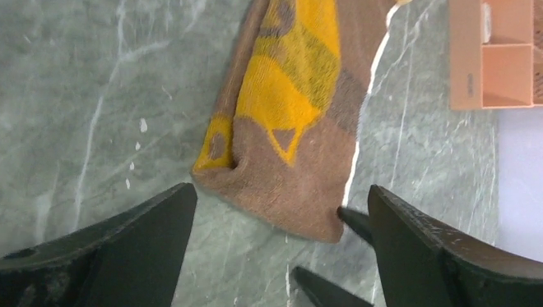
pixel [432, 149] camera range:
44.0 centimeters.
foreground pick, pixel [450, 104] vs pixel [243, 93]:
Pixel [243, 93].
line length pixel [242, 201] to pixel [175, 73]:
8.3 centimeters.
camera-to-pixel [175, 73] distance:
19.8 centimeters.
depth at pixel [242, 219]:
23.3 centimeters.
camera-to-pixel [353, 244] distance:
32.1 centimeters.
lens-to-pixel [242, 201] distance:
21.7 centimeters.
